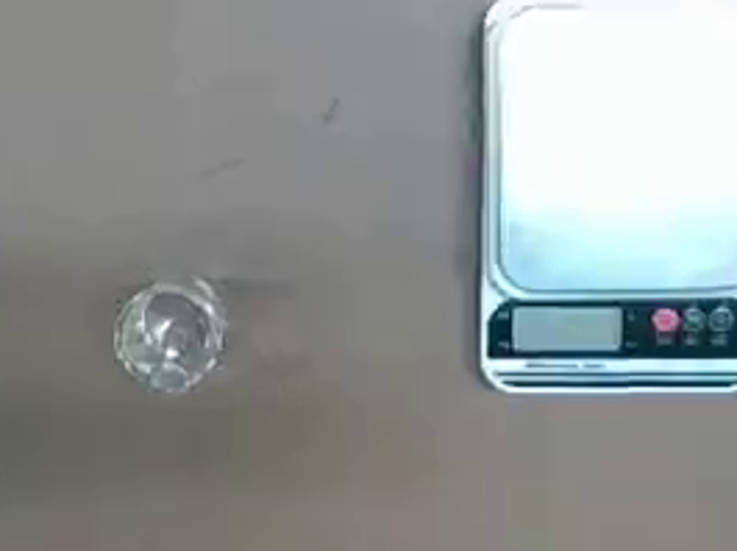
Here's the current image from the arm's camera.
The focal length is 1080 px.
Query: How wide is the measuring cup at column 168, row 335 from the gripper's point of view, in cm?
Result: 5.7cm
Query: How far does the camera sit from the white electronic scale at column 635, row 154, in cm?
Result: 52.5cm
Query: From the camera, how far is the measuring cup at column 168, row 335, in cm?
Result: 56.9cm
